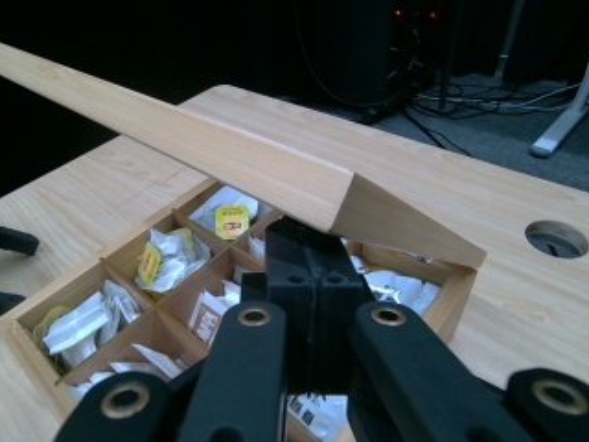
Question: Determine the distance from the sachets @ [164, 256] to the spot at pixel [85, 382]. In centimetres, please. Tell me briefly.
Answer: Straight line: 10.3 centimetres.

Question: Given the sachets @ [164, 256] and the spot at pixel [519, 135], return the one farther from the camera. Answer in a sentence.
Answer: The spot at pixel [519, 135] sits farther back.

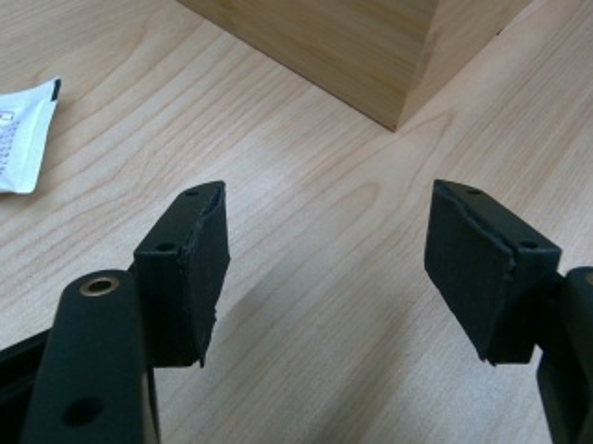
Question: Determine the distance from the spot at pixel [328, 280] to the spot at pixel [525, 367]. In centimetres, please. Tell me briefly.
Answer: Straight line: 5.8 centimetres.

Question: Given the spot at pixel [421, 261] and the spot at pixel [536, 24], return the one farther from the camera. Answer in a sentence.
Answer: The spot at pixel [536, 24] sits farther back.

